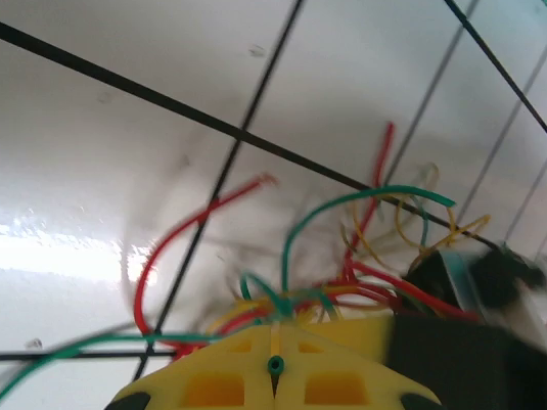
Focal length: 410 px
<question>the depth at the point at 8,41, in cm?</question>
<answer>~10.3 centimetres.</answer>
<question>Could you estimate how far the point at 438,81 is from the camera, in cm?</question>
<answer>~21.4 centimetres.</answer>
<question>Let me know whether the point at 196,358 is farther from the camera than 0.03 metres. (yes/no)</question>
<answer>Yes.</answer>
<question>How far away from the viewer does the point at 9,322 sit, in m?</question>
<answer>~0.131 metres.</answer>
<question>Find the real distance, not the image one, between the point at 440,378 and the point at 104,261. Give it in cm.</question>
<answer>~11.2 centimetres.</answer>
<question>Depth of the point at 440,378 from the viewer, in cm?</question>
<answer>~10.2 centimetres.</answer>
